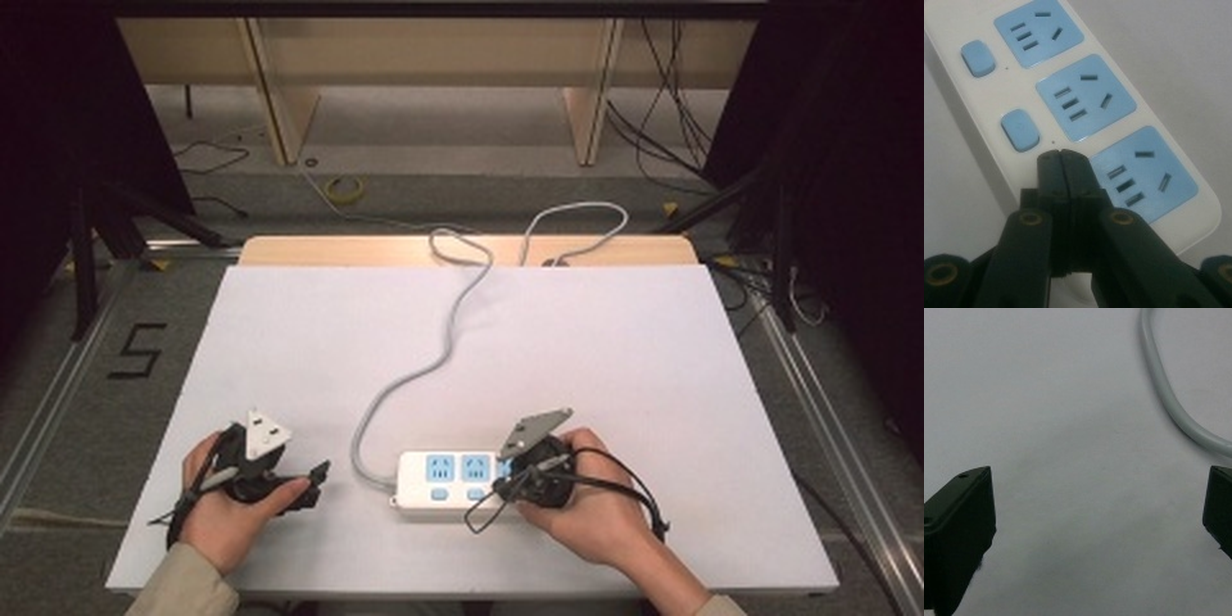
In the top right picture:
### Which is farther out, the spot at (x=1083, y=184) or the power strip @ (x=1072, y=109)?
The power strip @ (x=1072, y=109).

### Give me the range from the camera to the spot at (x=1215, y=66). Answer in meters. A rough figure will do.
Approximately 0.17 m.

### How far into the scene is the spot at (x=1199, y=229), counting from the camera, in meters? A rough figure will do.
Approximately 0.11 m.

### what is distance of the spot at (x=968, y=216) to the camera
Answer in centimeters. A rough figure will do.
Approximately 13 cm.

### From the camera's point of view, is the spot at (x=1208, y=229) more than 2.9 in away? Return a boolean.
True

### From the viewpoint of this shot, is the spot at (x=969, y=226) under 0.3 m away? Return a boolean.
True

